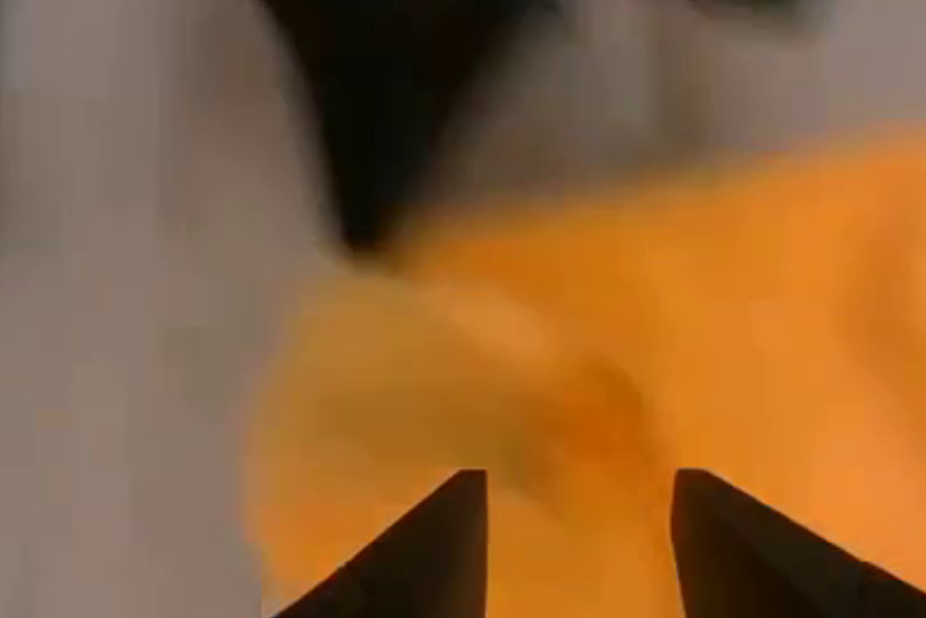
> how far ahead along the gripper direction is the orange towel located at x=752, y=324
0.103 m
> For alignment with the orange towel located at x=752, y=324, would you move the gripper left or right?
Right
